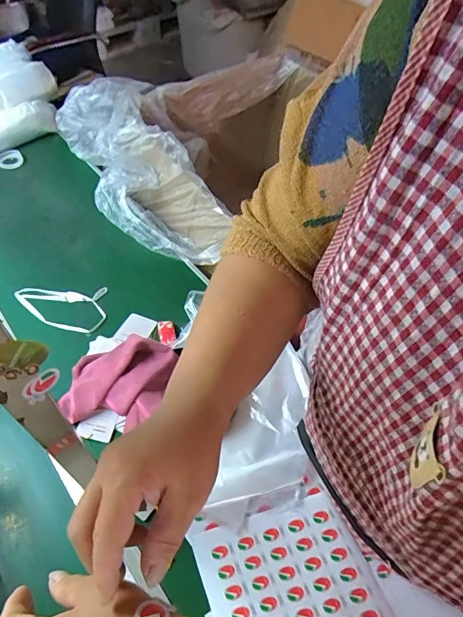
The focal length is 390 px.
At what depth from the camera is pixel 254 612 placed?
37.8 cm

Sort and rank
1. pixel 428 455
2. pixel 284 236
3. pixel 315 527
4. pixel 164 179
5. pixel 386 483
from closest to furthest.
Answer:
1. pixel 428 455
2. pixel 386 483
3. pixel 284 236
4. pixel 315 527
5. pixel 164 179

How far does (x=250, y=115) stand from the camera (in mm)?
1136

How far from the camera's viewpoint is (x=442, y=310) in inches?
8.98

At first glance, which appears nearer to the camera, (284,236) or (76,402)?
(284,236)

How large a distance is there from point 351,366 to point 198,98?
914 millimetres

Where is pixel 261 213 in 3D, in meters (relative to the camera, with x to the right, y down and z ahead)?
(0.022, -0.073, 0.345)

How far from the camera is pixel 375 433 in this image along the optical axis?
0.945 feet

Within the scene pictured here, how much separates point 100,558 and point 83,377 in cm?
38.2

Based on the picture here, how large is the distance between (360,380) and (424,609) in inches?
13.06

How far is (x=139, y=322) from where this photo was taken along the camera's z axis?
2.119 ft

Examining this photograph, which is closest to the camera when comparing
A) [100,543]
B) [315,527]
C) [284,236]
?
[100,543]

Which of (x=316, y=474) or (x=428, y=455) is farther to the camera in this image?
(x=316, y=474)

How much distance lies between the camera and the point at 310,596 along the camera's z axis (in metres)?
0.40

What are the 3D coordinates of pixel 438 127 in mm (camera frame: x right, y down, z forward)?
(97, -82, 219)

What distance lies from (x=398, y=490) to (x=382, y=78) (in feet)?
0.82

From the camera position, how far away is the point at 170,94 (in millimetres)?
979

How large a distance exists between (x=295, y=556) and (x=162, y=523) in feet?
0.96

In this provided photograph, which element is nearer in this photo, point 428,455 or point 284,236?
point 428,455

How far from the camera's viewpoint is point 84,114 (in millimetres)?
903

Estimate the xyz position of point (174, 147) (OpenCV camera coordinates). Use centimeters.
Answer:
(-11.3, -28.8, 78.5)

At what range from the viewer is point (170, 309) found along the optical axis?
74.1 centimetres

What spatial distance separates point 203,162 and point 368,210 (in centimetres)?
91.8
